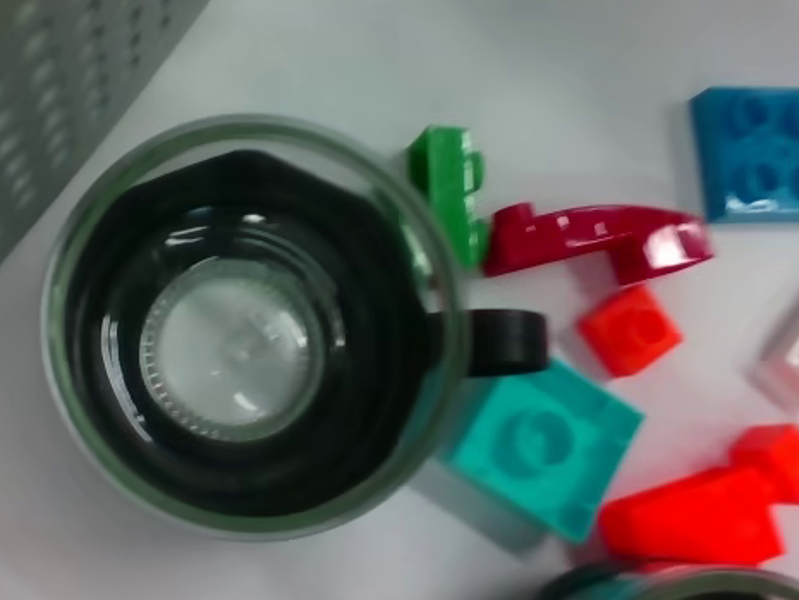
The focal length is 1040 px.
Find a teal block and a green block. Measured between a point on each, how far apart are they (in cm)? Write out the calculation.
Teal block: at (547, 440), depth ~ 22.4 cm
Green block: at (444, 164), depth ~ 22.9 cm
Offset in the image plane ~ 6.3 cm
Depth offset = 22.9 - 22.4 = 0.5 cm
Distance = sqrt(offset in the image plane**2 + depth offset**2) = sqrt(6.3**2 + 0.5**2) = 6.3 cm
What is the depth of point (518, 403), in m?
0.224
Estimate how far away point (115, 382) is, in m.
0.211
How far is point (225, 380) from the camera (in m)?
0.223
